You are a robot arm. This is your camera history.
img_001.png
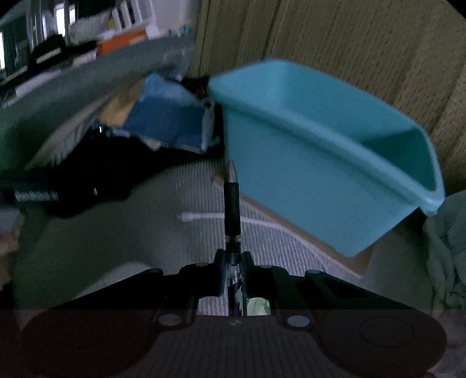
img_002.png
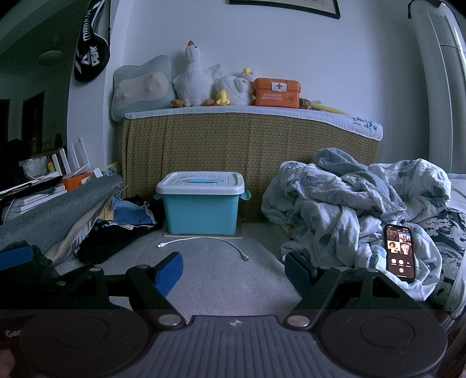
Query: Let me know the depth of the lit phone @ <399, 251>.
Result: 343 mm
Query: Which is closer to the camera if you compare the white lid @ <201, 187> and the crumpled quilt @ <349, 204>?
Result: the crumpled quilt
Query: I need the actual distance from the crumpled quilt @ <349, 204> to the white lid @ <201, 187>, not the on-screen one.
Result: 398 mm
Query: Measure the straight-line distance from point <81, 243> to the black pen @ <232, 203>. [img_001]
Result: 239 mm
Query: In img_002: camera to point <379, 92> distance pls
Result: 871 mm
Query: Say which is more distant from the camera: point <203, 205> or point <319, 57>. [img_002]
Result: point <319, 57>
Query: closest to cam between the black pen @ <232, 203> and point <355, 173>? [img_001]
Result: the black pen @ <232, 203>
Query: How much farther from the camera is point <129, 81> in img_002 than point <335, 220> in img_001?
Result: 553 mm
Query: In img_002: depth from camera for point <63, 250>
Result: 436 mm
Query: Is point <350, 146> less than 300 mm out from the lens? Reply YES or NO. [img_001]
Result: YES
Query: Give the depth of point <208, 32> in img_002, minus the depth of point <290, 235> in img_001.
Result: 524 mm
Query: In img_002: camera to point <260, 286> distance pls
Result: 446 mm
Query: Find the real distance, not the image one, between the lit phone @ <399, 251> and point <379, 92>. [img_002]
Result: 1008 mm
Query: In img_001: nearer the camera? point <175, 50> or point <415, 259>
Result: point <415, 259>
